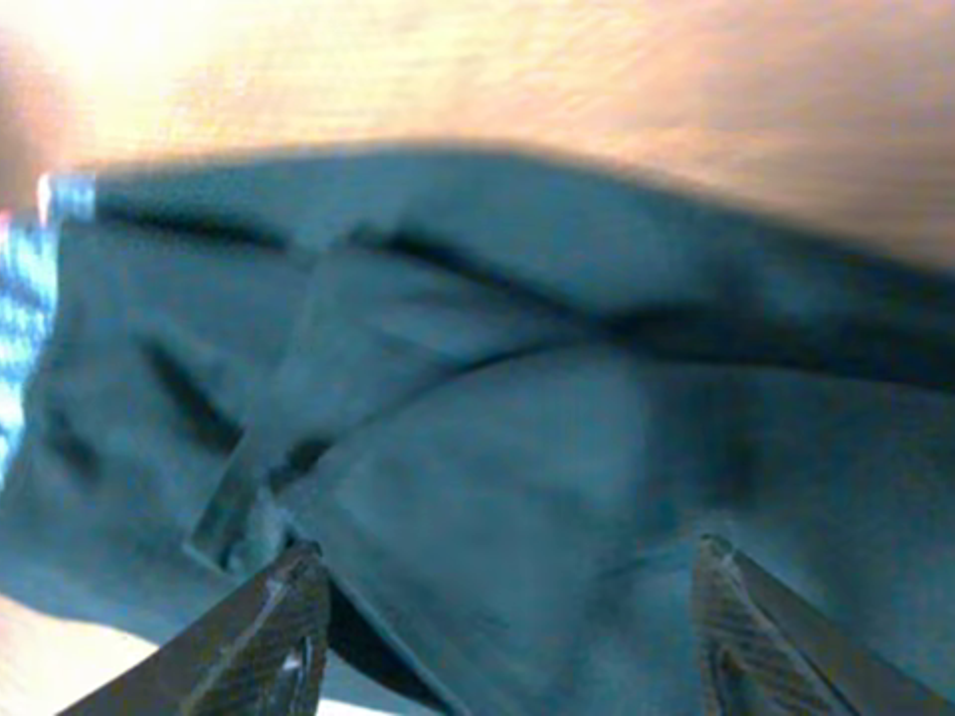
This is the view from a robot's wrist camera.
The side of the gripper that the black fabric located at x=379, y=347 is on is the left.
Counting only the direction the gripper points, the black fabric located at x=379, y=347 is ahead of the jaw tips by 12.7cm.
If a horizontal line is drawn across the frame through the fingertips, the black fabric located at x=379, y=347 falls above it.
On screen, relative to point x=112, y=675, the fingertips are higher.
